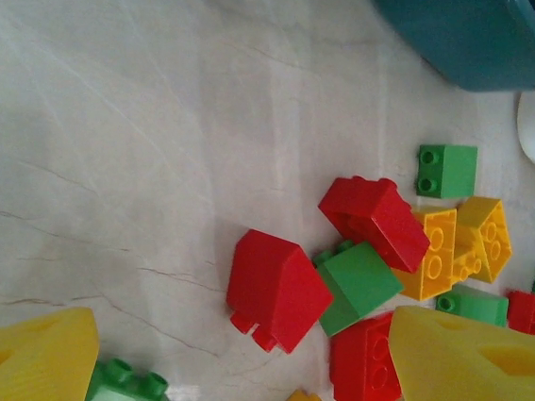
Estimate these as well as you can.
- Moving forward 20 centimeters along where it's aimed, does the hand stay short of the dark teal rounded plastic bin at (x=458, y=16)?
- nope
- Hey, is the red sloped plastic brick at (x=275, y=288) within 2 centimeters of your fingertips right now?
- nope
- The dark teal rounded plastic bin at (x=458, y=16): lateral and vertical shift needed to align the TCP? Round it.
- Translate 10 centimeters to the right and 7 centimeters up.
